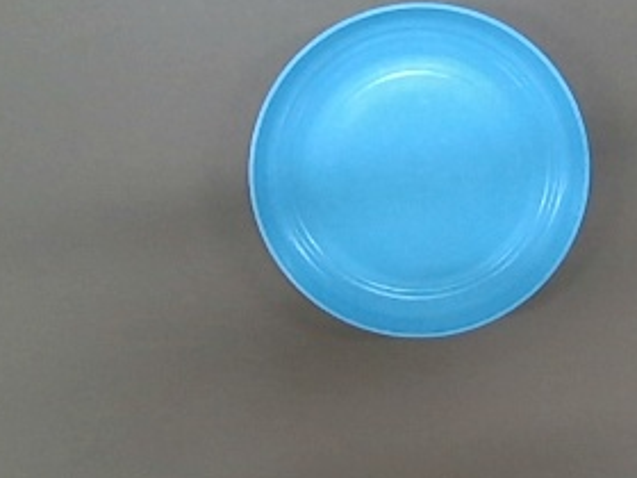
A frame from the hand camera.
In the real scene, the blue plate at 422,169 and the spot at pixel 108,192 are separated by 7.4 inches, point to point.
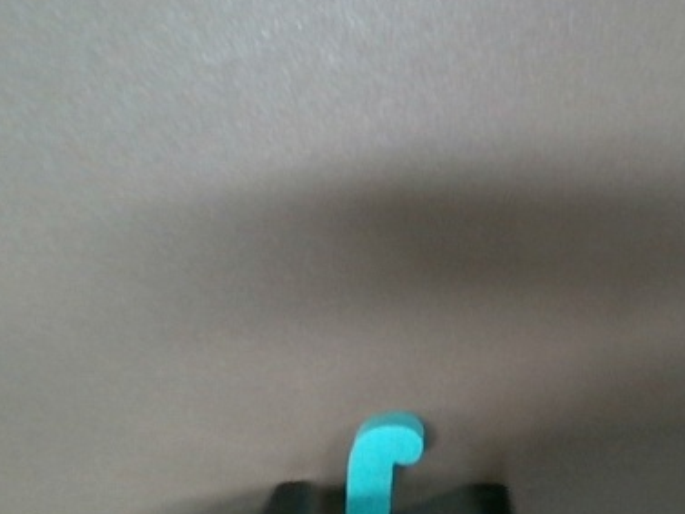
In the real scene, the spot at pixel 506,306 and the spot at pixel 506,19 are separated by 2.3 inches, point to point.
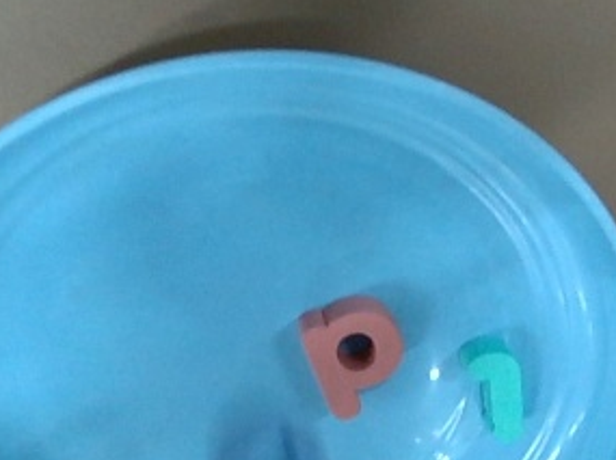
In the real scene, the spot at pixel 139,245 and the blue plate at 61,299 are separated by 1.0 inches, point to point.
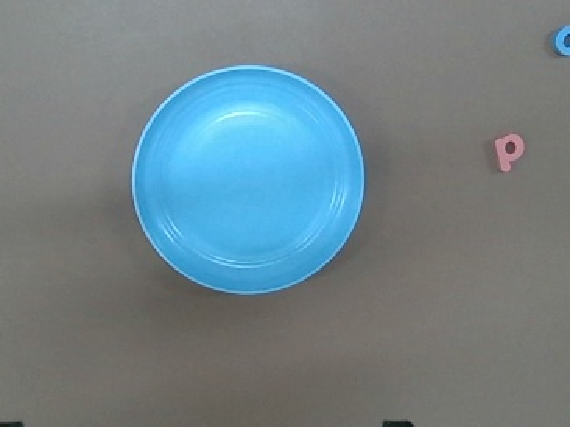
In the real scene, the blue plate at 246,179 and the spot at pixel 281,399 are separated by 8.7 inches, point to point.
